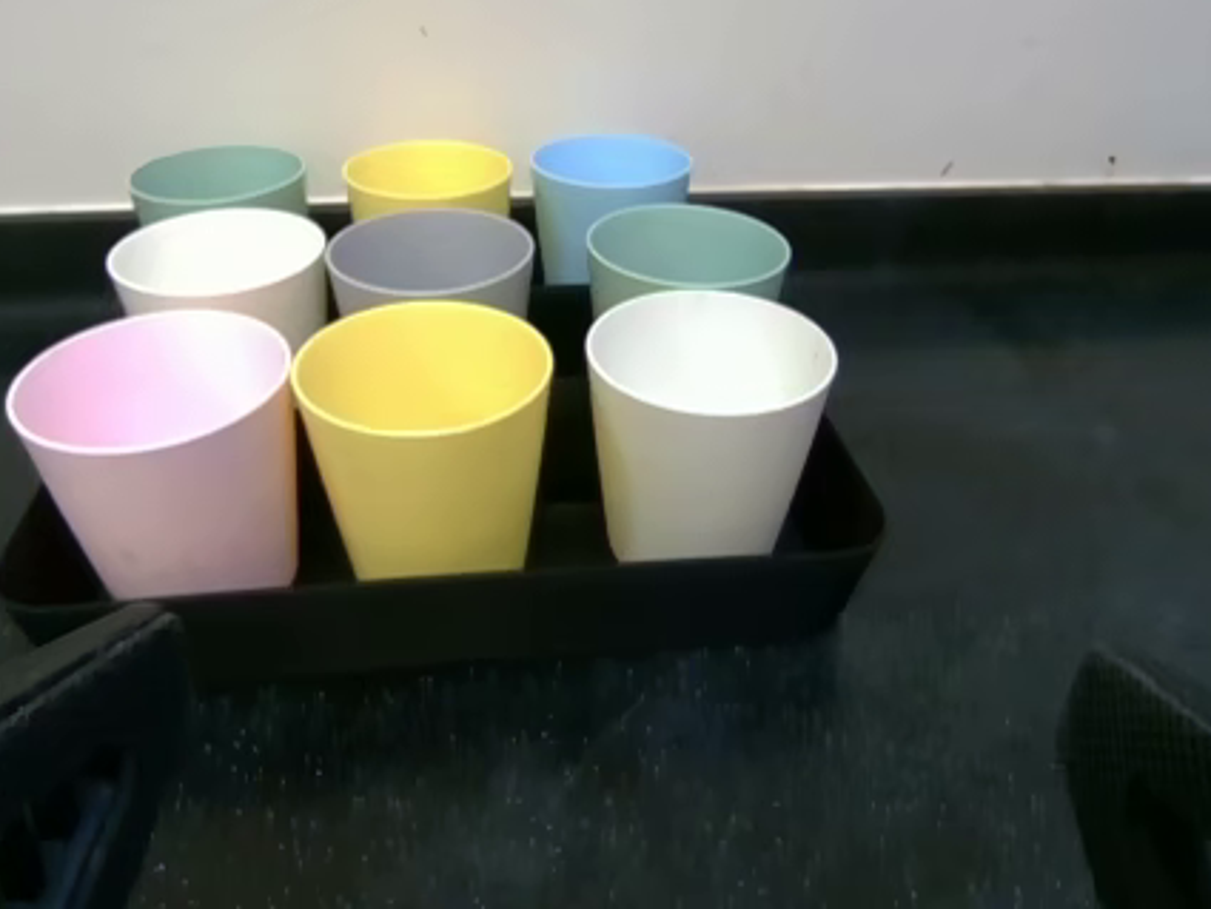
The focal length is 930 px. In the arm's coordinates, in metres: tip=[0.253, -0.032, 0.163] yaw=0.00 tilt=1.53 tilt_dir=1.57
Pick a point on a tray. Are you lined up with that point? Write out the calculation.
Tray: at (457, 616)
Where the gripper would land if lowered vertically: below the image
Gap right in the image ≈ -0.043 m
Gap up in the image ≈ 0.143 m
Image right, in the arm's axes = (cos(yaw), sin(yaw)) = (cos(0.00), sin(0.00)) = (1.000, 0.000)
Image up, in the arm's axes = (-sin(yaw), cos(yaw)) = (0.000, 1.000)
Move = gap right × image right + gap up × image up = -0.043 × (1.000, 0.000) + 0.143 × (0.000, 1.000) = (-0.043, 0.143) m
Target = tip + move = (0.253, -0.032) + (-0.043, 0.143) = (0.210, 0.111) m
Distance to move = √((-0.043)² + 0.143²) = 0.149 m
Lined up (within 0.02 m)? 0.149 ≥ 0.02, so no
